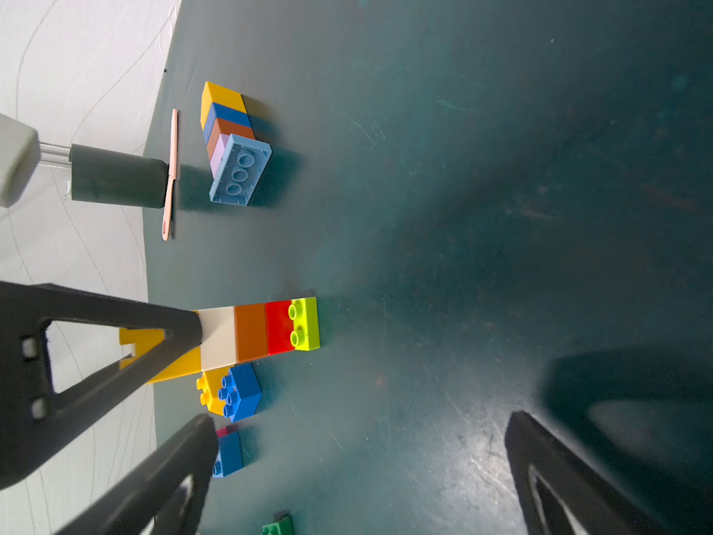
camera distance difference the spot at pixel (x=91, y=461) vs the spot at pixel (x=463, y=474) ... 46 centimetres.
farther from lens, the spot at pixel (x=466, y=373) or the spot at pixel (x=260, y=436) ... The spot at pixel (x=260, y=436).
the spot at pixel (x=297, y=432) vs the spot at pixel (x=223, y=487) closest ... The spot at pixel (x=297, y=432).
depth at the spot at pixel (x=493, y=134) ... 12 centimetres.
estimated 3D distance, the spot at pixel (x=91, y=461) to the spot at pixel (x=260, y=436) ... 59 centimetres.
